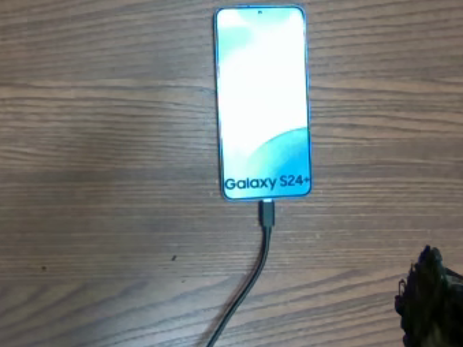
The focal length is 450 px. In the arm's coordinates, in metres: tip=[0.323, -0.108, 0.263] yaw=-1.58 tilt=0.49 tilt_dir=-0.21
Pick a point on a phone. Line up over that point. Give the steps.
Phone: pixel (261, 48)
Spot straight below the gripper: (165, 176)
Error right in the image ≈ 0.075 m
Error up in the image ≈ 0.106 m
Image right, in the arm's axes = (cos(yaw), sin(yaw)) = (cos(-1.58), sin(-1.58)) = (-0.009, -1.000)
Image up, in the arm's axes = (-sin(yaw), cos(yaw)) = (1.000, -0.009)
Move = error right · image right + error up · image up = 0.075 · (-0.009, -1.000) + 0.106 · (1.000, -0.009) = (0.105, -0.076) m
Goal = tip + move = (0.323, -0.108) + (0.105, -0.076) = (0.428, -0.184) m
Length of the move = √(0.105² + (-0.076)²) = 0.130 m
Lined up already (within 0.02 m)? 0.130 ≥ 0.02, so no
